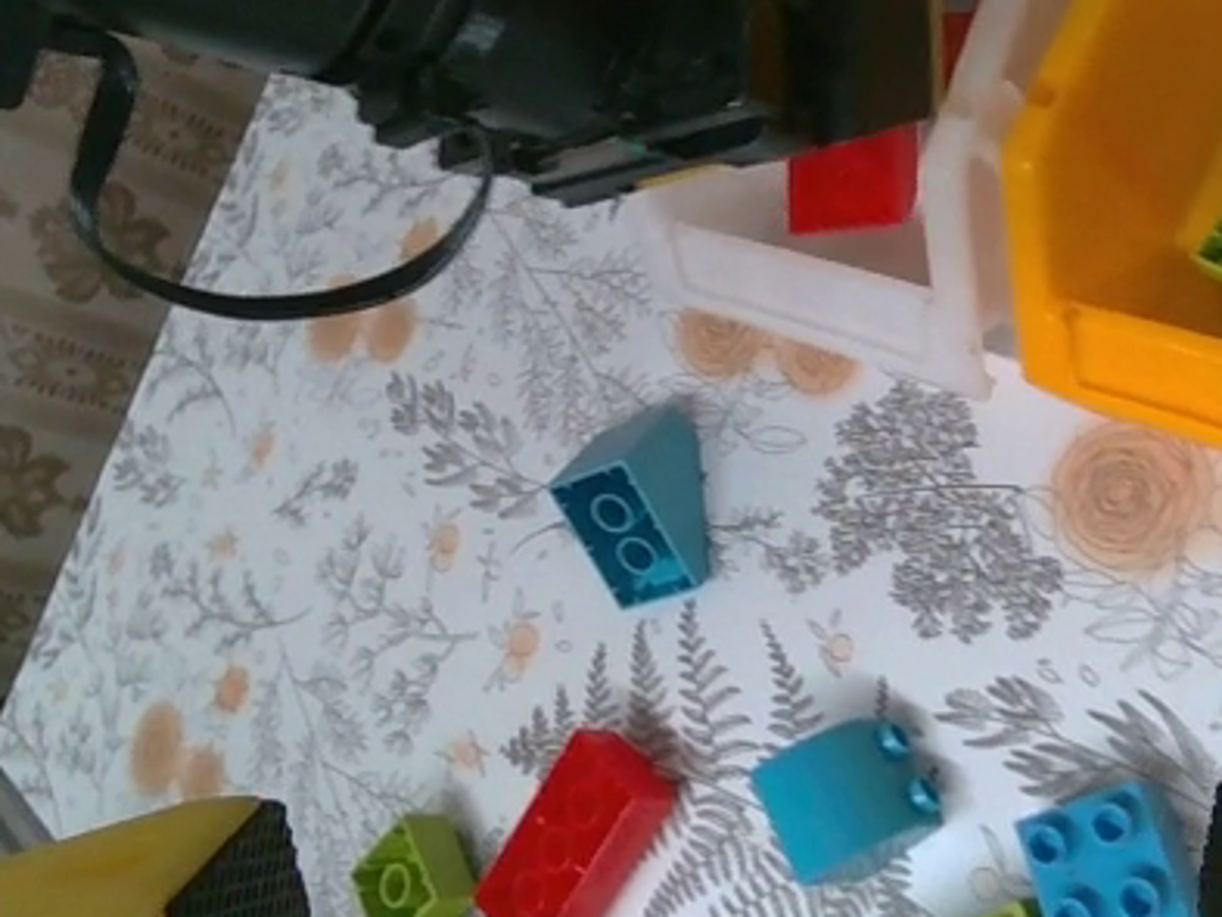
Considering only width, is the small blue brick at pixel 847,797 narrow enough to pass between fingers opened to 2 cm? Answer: No.
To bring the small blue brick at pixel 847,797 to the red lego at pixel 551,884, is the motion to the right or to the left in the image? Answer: left
